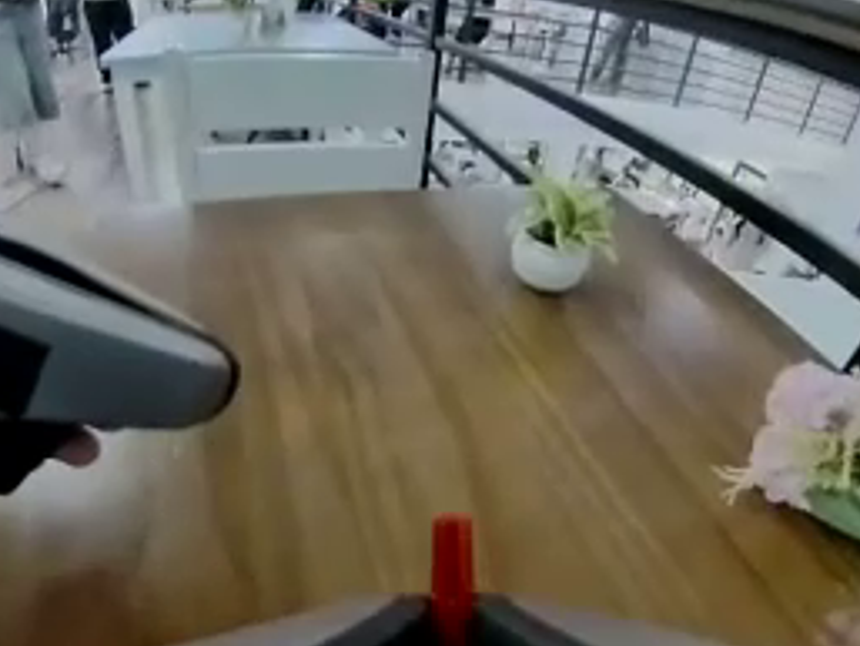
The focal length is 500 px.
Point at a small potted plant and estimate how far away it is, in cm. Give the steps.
Pixel: (560, 222)
Opposite edges: (563, 182), (563, 289)
Apparent span = 289 − 182 = 107 px
True span ≈ 8.2 cm
Depth = focal length × true span / apparent span = 500 × 8.2 / 107 = 38.3 cm
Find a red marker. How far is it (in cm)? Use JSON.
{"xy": [456, 574], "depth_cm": 11.0}
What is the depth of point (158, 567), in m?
0.19
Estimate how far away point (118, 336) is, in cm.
10.5
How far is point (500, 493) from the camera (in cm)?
24.5
